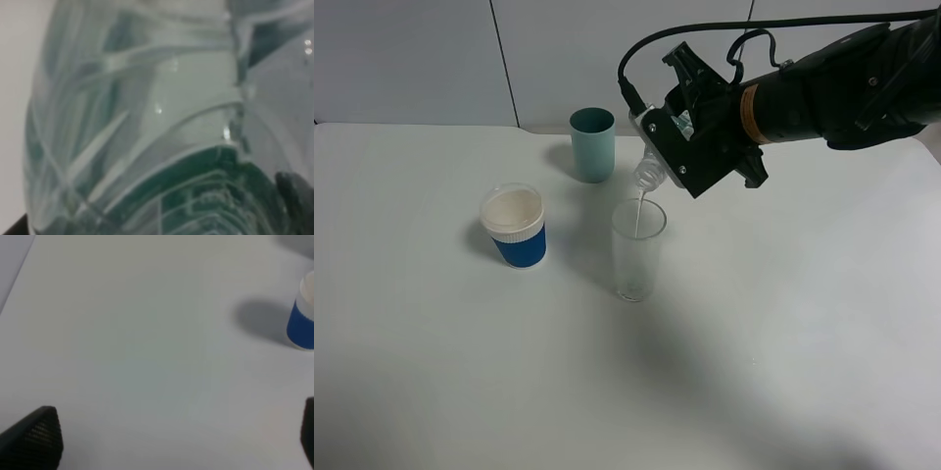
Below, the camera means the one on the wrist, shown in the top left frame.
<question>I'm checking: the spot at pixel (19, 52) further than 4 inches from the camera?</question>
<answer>Yes</answer>
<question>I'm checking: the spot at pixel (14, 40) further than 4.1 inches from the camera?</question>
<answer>Yes</answer>
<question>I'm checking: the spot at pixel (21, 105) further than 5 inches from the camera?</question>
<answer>Yes</answer>
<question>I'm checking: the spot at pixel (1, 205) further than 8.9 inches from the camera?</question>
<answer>Yes</answer>
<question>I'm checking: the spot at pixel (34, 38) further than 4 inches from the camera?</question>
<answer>Yes</answer>
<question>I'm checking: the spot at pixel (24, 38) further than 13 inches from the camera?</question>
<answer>No</answer>
